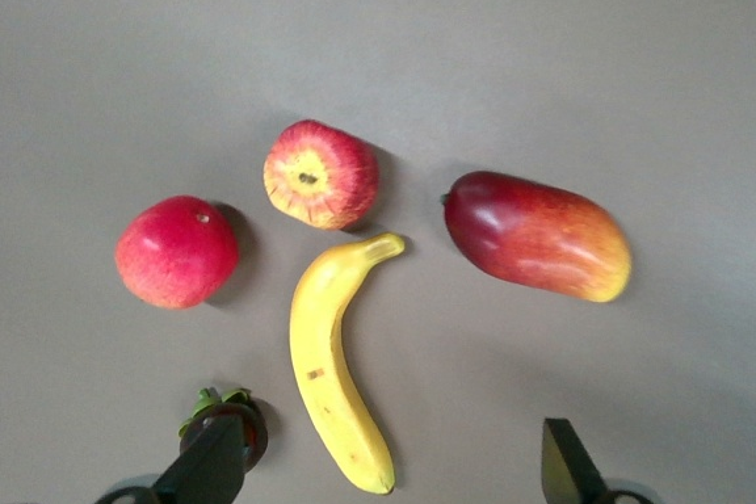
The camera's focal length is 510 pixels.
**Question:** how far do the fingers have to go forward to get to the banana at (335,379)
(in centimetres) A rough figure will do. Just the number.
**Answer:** 19

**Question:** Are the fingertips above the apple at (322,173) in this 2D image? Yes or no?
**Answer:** No

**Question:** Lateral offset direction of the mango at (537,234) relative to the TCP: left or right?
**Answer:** right

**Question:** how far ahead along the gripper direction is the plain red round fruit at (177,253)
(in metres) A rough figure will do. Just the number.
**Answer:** 0.17

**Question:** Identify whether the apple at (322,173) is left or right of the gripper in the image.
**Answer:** left

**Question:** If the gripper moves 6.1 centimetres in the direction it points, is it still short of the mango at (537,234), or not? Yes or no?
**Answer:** Yes

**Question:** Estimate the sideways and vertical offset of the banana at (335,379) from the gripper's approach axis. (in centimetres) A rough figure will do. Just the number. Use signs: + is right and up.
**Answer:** (-5, -4)

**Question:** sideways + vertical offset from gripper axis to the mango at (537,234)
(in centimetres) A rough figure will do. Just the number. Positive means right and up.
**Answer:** (8, 6)

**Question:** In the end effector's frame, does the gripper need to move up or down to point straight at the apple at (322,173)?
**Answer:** up

